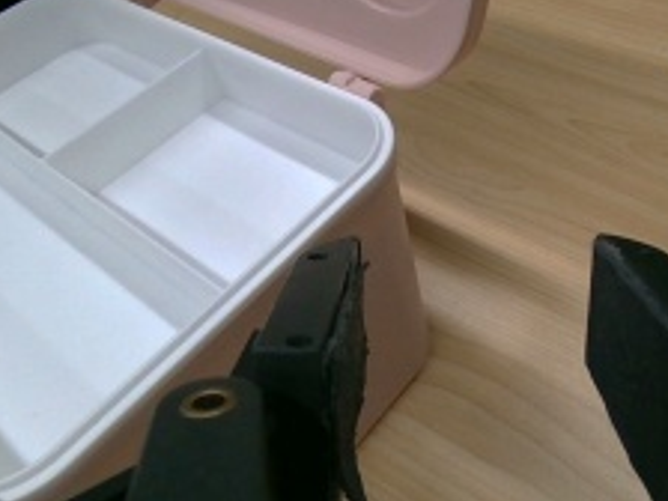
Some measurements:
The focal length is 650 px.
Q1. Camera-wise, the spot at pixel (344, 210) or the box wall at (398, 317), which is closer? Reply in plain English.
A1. Of the spot at pixel (344, 210) and the box wall at (398, 317), nearest the camera position is the spot at pixel (344, 210).

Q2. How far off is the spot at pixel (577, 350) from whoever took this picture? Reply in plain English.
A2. The distance from the camera to the spot at pixel (577, 350) is 0.281 m.

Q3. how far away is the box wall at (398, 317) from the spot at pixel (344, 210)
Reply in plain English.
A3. The spot at pixel (344, 210) and the box wall at (398, 317) sit about 0.076 m from each other.

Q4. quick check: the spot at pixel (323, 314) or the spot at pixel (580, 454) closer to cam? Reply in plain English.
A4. Of the two, the spot at pixel (323, 314) and the spot at pixel (580, 454), the one nearest the camera is the spot at pixel (323, 314).

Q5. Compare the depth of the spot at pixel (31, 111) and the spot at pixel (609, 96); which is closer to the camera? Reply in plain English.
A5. Between the spot at pixel (31, 111) and the spot at pixel (609, 96), the lens is nearest to the spot at pixel (31, 111).

